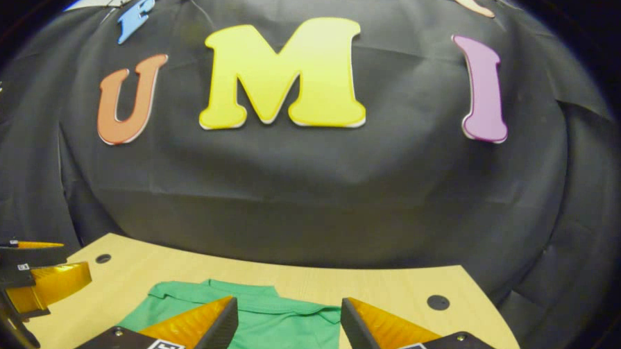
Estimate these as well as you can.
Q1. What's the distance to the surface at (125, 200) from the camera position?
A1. Its depth is about 473 millimeters.

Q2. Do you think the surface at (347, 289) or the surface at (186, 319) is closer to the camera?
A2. Looks like the surface at (186, 319).

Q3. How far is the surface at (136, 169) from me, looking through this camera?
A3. Maybe 458 millimeters.

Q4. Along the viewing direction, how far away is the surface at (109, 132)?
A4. About 455 millimeters.

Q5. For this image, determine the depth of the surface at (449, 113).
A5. Close to 382 millimeters.

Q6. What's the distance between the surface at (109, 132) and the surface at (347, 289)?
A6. roughly 804 millimeters

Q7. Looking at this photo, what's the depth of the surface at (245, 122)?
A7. 438 millimeters from the camera.

